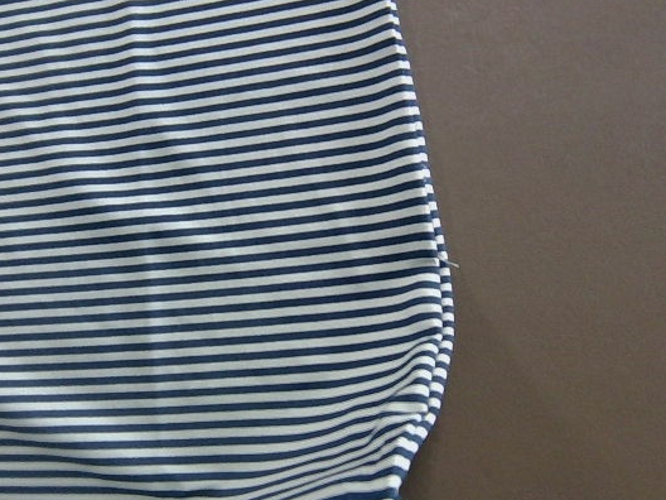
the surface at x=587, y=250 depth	21.3 cm
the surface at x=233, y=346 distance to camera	22.3 cm
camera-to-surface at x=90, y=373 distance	23.1 cm
